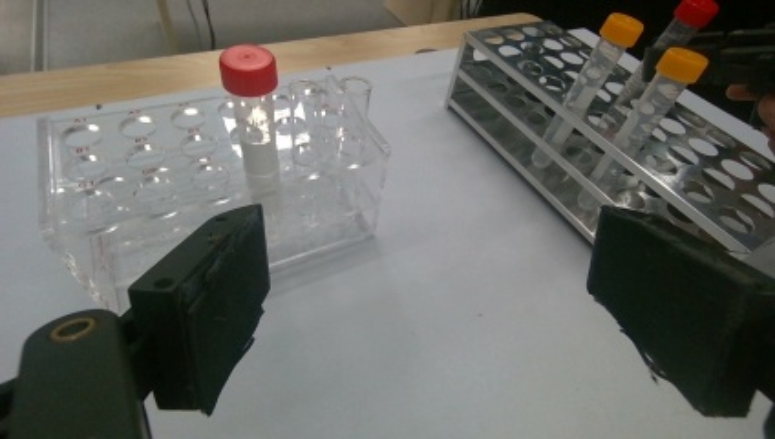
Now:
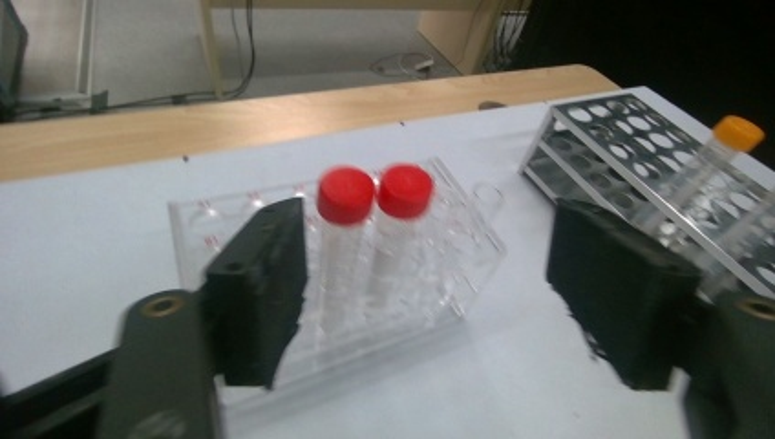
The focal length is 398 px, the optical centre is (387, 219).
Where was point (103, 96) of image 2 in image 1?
hidden
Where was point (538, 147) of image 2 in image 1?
[457, 76]
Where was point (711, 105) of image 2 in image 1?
hidden
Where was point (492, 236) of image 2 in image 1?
[379, 140]
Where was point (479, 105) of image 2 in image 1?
[415, 52]
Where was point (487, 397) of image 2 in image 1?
[391, 304]
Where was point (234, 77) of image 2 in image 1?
hidden
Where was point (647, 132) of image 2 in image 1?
[559, 51]
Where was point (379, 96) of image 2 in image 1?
[312, 47]
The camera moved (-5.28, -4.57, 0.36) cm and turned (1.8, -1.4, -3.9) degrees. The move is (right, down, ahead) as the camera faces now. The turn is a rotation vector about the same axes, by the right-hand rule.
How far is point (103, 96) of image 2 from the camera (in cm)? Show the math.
Same point in image 1: hidden, so can't triangulate
Estimated depth ≈ 143.2 cm
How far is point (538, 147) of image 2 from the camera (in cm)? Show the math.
Same point in image 1: (457, 76)
Lens distortion: small
Without the rotation = (457, 76) rotated by (-1.8, 1.4, 3.9) degrees = (475, 95)
Shift in x = 475 - 538 = -63 px
Pixels from centre = 475 - 387 = 88 px
Depth = (focal length * move right - pixels from centre * move ahead) / shift = (398 * (-5.28) - 88 * 0.36) / (-63) = (-2101.44 - 31.68) / (-63) = -2133.12 / (-63) = 33.9 cm
